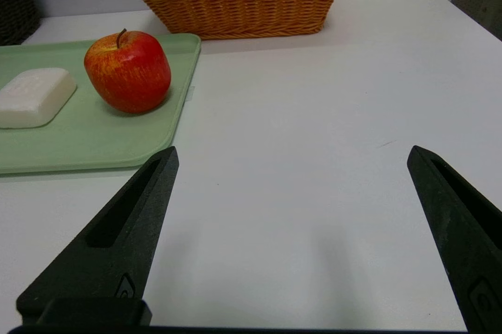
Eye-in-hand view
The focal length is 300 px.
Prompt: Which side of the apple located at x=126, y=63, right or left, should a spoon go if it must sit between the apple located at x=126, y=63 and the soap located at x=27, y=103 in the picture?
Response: left

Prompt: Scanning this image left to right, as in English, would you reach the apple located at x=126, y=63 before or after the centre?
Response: before

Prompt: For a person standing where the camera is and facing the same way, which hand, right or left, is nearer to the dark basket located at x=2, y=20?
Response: left

